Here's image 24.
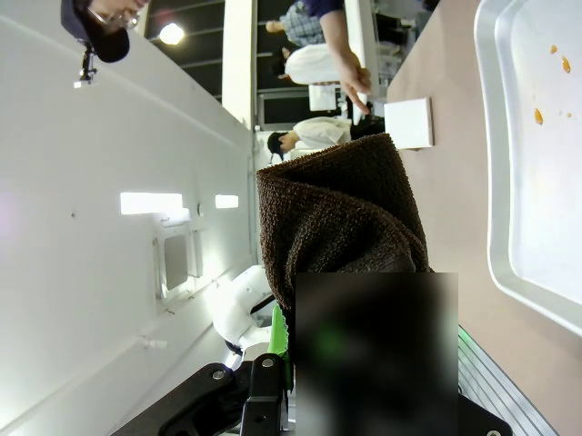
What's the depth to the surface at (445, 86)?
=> 541 mm
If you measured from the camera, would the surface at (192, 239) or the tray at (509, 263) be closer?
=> the tray at (509, 263)
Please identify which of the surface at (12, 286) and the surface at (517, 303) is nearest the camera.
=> the surface at (517, 303)
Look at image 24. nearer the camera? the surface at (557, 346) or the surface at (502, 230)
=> the surface at (557, 346)
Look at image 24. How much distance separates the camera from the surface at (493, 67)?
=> 332 mm
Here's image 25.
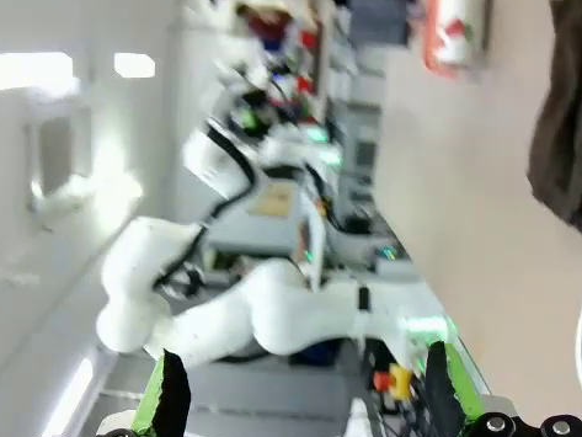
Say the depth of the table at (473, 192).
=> 506 mm
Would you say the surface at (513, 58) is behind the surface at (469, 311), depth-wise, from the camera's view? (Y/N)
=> N
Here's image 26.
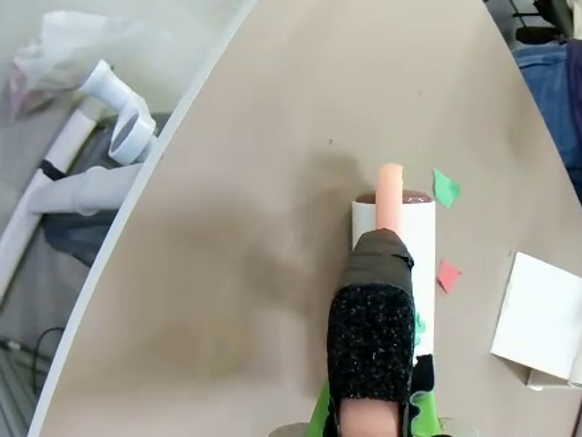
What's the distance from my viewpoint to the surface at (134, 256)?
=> 183 mm
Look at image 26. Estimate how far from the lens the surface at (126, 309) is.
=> 181 mm
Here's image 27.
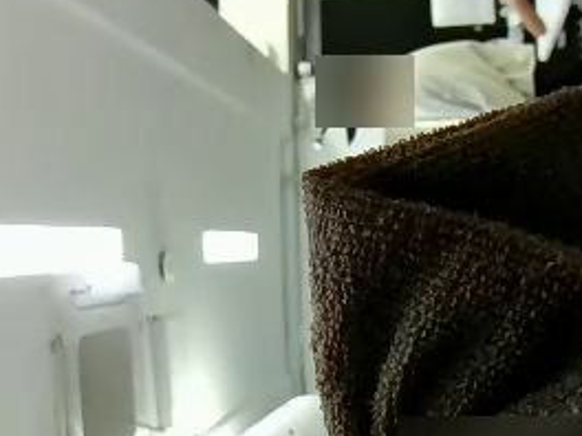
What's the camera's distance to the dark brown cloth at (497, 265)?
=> 111 mm
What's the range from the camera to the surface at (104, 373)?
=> 3170 mm
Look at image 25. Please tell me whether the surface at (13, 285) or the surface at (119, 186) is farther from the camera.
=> the surface at (119, 186)
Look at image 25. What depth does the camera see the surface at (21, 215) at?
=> 2354 mm
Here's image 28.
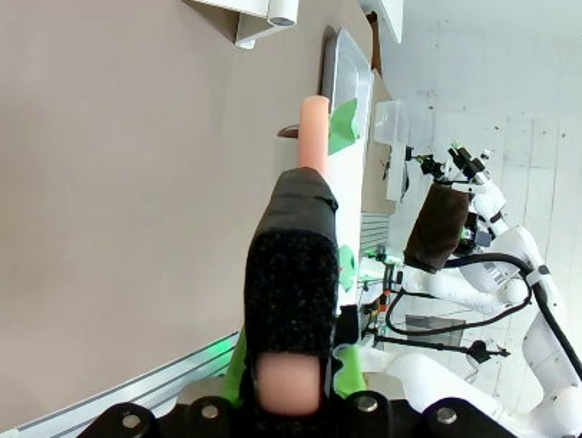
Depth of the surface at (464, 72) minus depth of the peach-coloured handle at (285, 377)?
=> 2609 mm
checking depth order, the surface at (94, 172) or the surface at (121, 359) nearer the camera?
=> the surface at (94, 172)
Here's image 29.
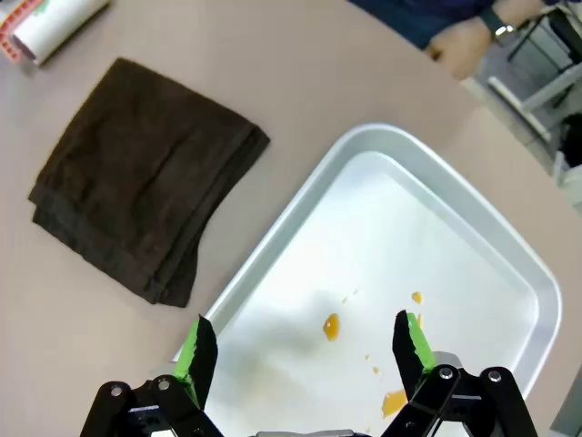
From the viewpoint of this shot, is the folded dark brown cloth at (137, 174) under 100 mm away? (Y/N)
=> N
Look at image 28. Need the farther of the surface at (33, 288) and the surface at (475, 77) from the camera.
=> the surface at (475, 77)
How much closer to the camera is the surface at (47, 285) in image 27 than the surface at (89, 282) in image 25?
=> 463 mm
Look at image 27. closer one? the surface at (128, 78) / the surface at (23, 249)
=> the surface at (23, 249)
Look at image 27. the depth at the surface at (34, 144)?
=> 2840 mm
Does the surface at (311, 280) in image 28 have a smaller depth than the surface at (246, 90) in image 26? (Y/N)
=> Y
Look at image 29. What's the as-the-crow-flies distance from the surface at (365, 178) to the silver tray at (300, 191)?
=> 66 mm
